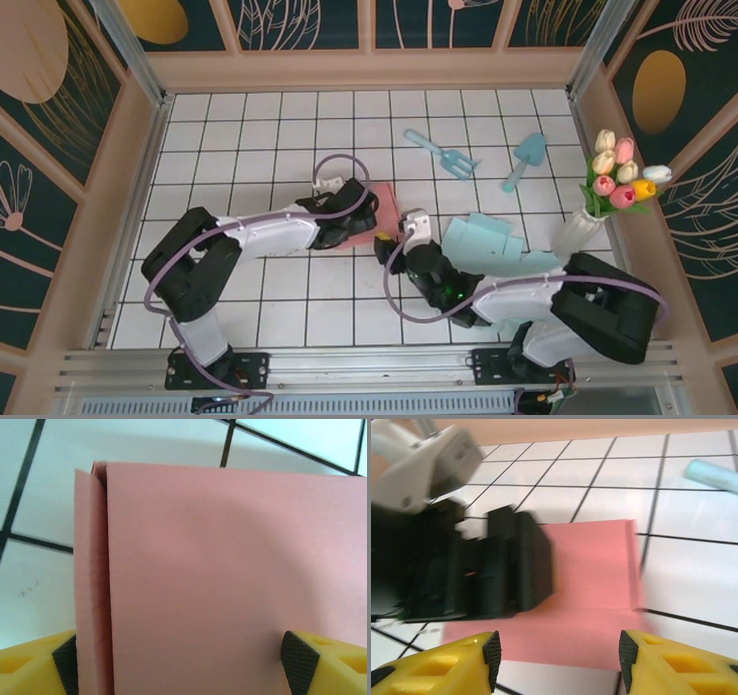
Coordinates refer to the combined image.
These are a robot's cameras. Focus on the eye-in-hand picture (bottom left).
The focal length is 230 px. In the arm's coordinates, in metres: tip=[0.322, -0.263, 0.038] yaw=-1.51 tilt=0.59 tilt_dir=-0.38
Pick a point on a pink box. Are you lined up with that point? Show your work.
Pink box: pixel (229, 574)
Spot straight below the gripper: (186, 641)
Gap right in the image ≈ 0.019 m
Gap up in the image ≈ 0.028 m
Image right, in the arm's axes = (cos(yaw), sin(yaw)) = (cos(-1.51), sin(-1.51)) = (0.061, -0.998)
Image up, in the arm's axes = (-sin(yaw), cos(yaw)) = (0.998, 0.061)
Move = gap right × image right + gap up × image up = 0.019 × (0.061, -0.998) + 0.028 × (0.998, 0.061) = (0.029, -0.017) m
Goal = tip + move = (0.322, -0.263) + (0.029, -0.017) = (0.351, -0.280) m
Distance to move = √(0.029² + (-0.017)²) = 0.034 m
Lined up (within 0.02 m)? 0.034 ≥ 0.02, so no
